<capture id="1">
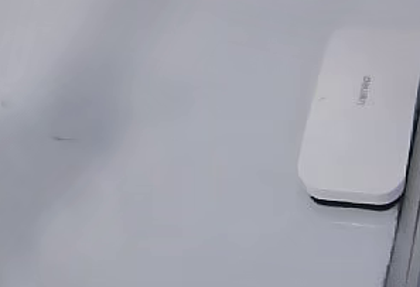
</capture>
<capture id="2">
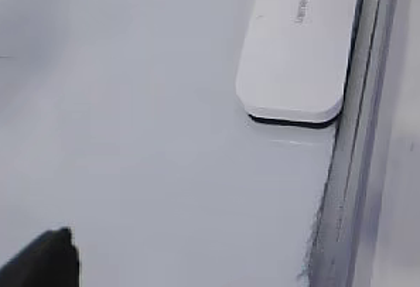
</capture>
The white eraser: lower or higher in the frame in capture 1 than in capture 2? lower
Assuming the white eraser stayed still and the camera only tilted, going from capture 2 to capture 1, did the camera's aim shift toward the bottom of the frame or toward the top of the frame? toward the top of the frame
